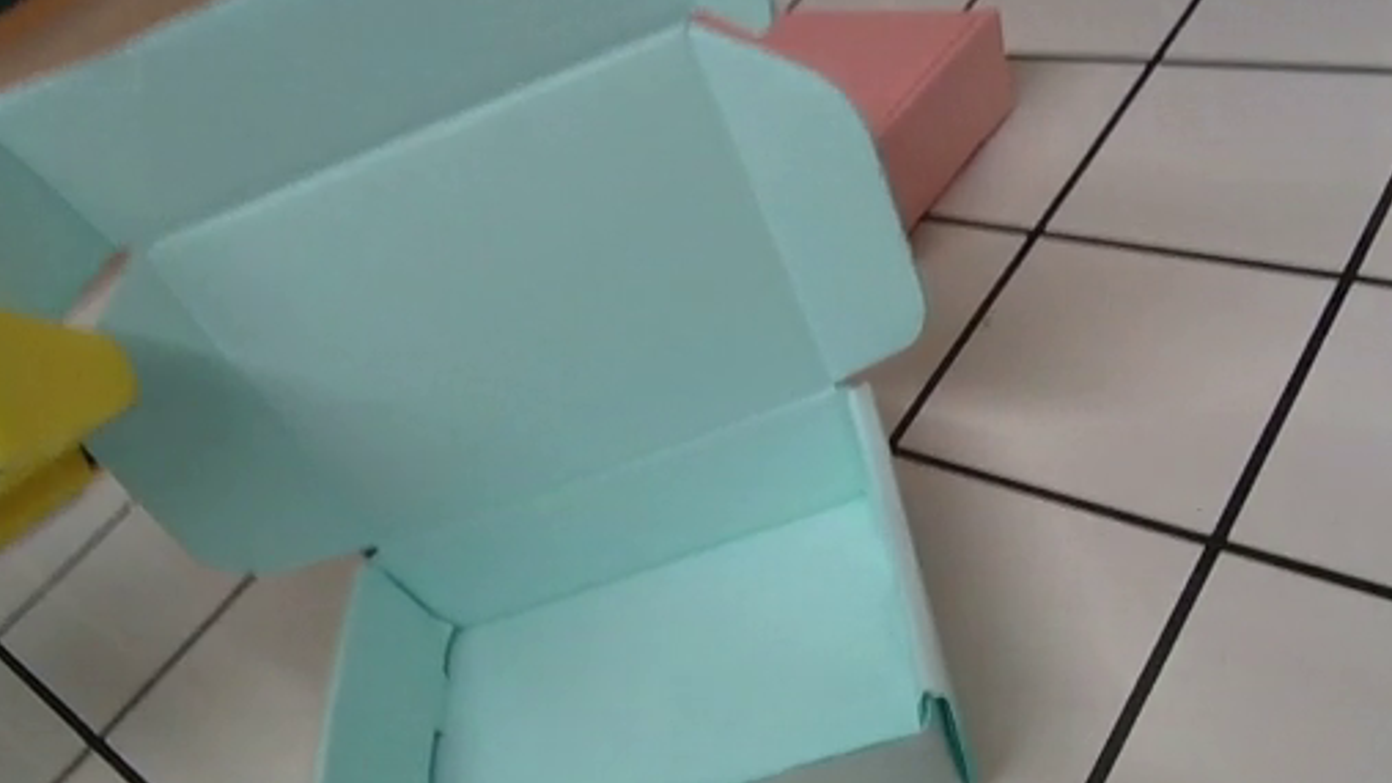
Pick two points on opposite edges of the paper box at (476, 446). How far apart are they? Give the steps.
Physical size ≈ 19.5 cm
Edges: (217, 562), (908, 256)
Apparent size = √((908 − 217)² + (562 − 256)²) = 756 px
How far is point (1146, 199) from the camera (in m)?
0.36
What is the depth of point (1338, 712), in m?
0.24
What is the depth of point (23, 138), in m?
0.22
